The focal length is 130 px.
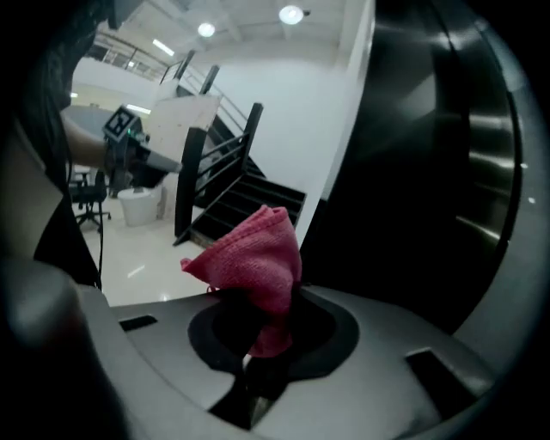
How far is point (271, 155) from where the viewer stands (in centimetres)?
293.1

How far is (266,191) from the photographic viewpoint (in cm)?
205.9

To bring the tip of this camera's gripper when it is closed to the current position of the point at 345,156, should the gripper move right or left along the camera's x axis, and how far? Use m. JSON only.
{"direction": "right", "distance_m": 0.092}

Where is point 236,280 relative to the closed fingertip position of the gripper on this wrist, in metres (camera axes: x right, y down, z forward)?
(-0.017, -0.015, -0.034)

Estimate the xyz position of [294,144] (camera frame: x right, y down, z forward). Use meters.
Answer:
(0.413, -1.645, 2.705)

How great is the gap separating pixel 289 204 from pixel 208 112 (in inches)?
66.28

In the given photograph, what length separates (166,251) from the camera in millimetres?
1112

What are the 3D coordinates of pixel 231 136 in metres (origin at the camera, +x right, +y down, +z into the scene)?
(-0.974, -1.777, 2.493)

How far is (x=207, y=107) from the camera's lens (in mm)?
1193

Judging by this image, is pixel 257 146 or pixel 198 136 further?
pixel 257 146

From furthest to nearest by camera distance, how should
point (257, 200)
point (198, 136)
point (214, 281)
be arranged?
point (257, 200), point (198, 136), point (214, 281)

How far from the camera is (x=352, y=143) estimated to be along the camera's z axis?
133mm

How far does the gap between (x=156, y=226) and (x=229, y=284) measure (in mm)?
2073

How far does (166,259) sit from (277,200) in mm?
1652

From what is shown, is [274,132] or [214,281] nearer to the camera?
[214,281]

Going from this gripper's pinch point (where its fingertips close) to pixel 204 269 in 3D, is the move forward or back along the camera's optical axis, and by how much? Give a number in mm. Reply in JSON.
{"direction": "back", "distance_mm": 30}

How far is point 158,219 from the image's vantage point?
154.2cm

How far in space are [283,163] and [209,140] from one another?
5.497 ft

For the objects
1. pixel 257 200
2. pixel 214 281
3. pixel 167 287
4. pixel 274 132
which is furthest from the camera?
pixel 274 132

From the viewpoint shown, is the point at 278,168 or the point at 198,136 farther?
the point at 278,168

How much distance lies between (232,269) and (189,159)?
153.1cm

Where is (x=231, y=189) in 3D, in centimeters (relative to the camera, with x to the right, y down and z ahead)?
(-73.3, -45.9, 205.2)

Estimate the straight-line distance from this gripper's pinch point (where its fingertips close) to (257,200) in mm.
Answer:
1854

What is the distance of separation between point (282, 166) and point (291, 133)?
787mm

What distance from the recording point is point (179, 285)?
848mm

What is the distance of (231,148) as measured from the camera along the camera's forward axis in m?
2.188

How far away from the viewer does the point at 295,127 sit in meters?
2.578
